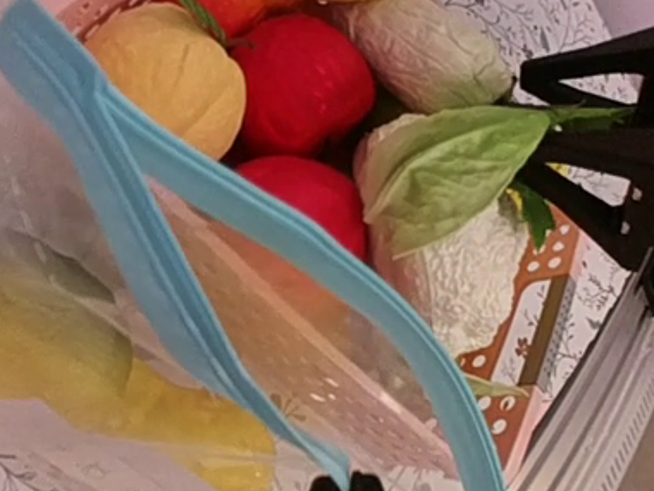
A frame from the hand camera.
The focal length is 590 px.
spatial distance the surface at x=635, y=18 to the surface at x=644, y=219 (cm): 66.0
nearest pick (the surface at x=286, y=42, the surface at x=419, y=171): surface at x=419, y=171
depth reading for the surface at x=505, y=379 (cm): 31.9
estimated 3D distance, the surface at x=286, y=42 to the surface at x=419, y=171 (cm): 9.6
